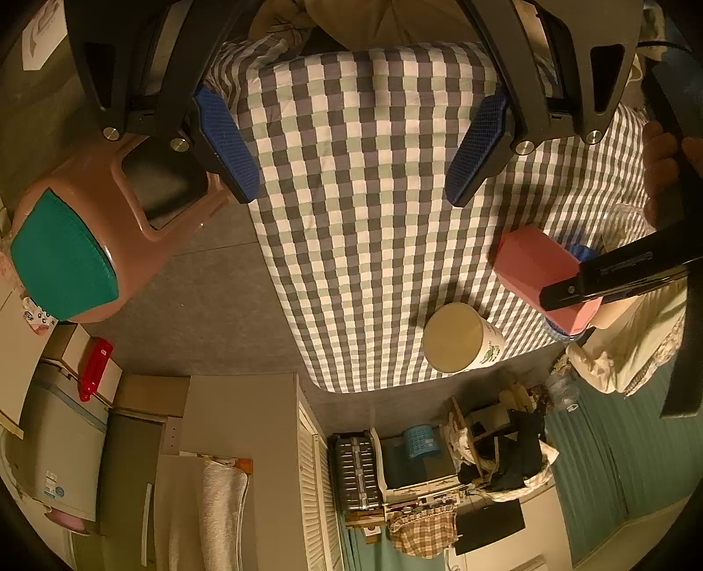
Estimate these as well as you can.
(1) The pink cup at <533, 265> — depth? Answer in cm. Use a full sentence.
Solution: The distance from the camera to the pink cup at <533, 265> is 18.7 centimetres.
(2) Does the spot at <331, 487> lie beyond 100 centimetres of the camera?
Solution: yes
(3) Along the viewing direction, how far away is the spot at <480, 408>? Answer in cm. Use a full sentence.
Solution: The distance from the camera to the spot at <480, 408> is 212.9 centimetres.
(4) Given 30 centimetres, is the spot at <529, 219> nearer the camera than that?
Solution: yes
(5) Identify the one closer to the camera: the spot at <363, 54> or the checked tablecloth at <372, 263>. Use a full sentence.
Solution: Measured from the camera, the closer of the spot at <363, 54> and the checked tablecloth at <372, 263> is the spot at <363, 54>.
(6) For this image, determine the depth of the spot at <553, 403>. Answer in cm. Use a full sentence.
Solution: From the lens, the spot at <553, 403> is about 199.3 centimetres away.
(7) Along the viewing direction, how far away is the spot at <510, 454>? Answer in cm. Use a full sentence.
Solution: The distance between the lens and the spot at <510, 454> is 109.2 centimetres.
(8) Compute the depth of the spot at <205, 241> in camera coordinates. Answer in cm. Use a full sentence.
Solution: From the viewpoint of this photo, the spot at <205, 241> is 78.4 centimetres away.
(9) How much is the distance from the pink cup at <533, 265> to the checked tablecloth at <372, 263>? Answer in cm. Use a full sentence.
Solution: The distance of the pink cup at <533, 265> from the checked tablecloth at <372, 263> is about 13.8 centimetres.
